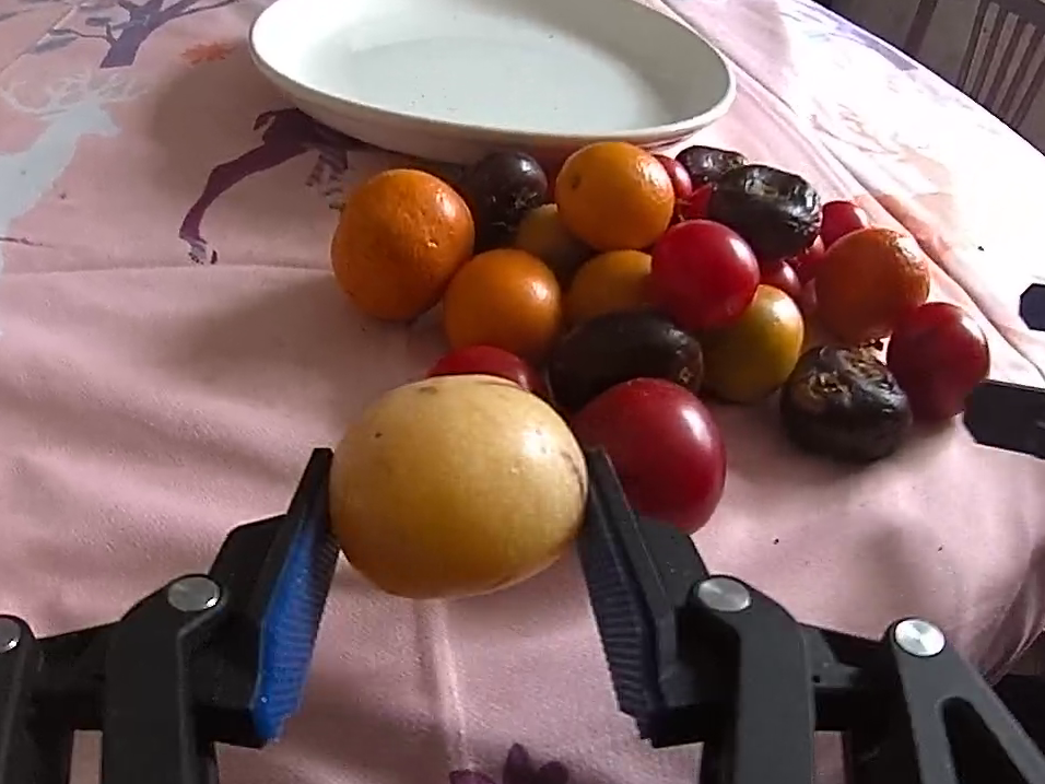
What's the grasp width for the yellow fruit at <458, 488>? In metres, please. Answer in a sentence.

Side to side, the width of the yellow fruit at <458, 488> is about 0.04m.

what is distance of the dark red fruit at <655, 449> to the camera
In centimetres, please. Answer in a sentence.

Looking through the camera, the dark red fruit at <655, 449> is about 14cm away.

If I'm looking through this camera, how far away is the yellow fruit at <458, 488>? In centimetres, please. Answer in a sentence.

From where the picture was taken, the yellow fruit at <458, 488> is about 10cm away.

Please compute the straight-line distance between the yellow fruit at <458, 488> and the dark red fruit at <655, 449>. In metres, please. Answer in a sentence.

The vector from the yellow fruit at <458, 488> to the dark red fruit at <655, 449> has a length of 0.06m.

